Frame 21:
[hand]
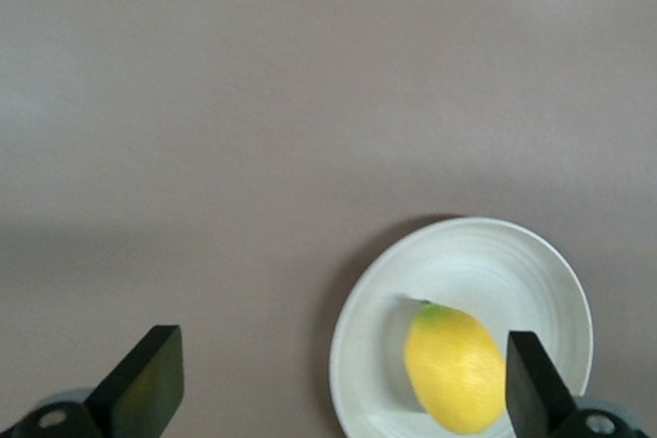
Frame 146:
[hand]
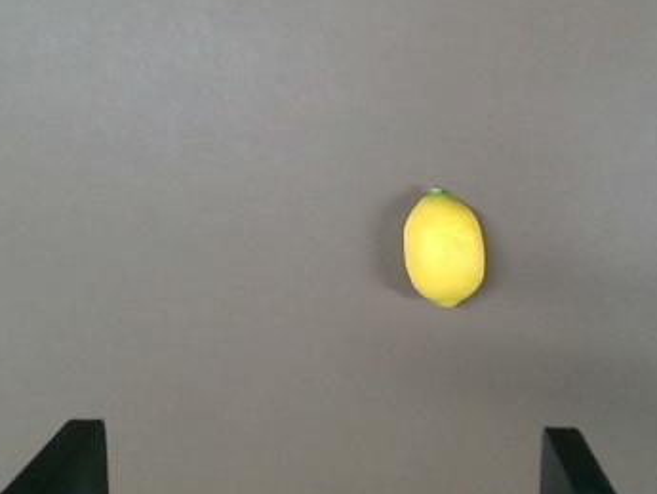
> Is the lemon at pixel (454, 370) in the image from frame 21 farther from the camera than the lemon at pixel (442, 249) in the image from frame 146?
No.
